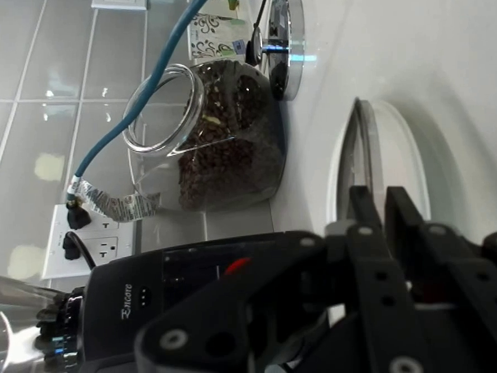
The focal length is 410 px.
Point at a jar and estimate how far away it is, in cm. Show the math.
Location: (213, 168)
Opposite edges: (128, 145), (283, 127)
Size in pixels = √((283 - 128)² + (145 - 127)²) = 156 px
Real size ≈ 19.4 cm
Distance = focal length × real size / size in pixels = 410 × 19.4 / 156 = 51.0 cm
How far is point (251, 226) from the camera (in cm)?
63.6
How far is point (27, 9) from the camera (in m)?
0.891
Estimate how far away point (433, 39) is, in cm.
20.6
